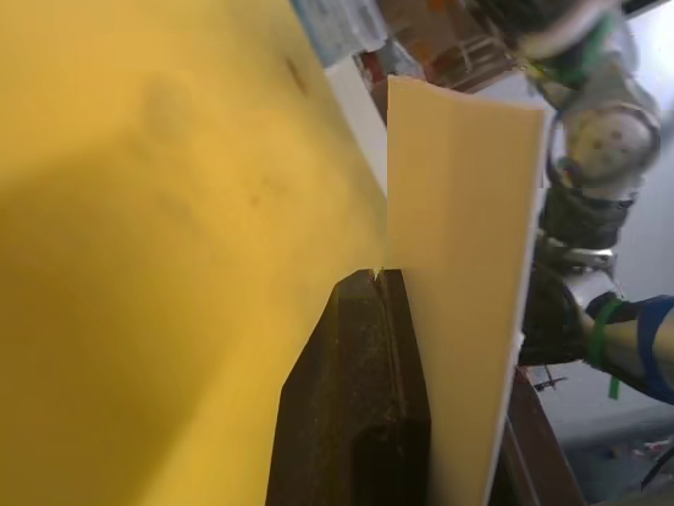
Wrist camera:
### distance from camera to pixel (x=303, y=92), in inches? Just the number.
15

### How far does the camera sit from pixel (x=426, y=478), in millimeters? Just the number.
62

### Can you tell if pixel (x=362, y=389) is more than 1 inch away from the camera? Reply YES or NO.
YES

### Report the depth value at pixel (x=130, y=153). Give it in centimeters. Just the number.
17

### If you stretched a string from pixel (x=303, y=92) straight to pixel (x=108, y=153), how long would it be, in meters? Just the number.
0.24

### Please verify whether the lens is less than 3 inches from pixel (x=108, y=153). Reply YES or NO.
NO

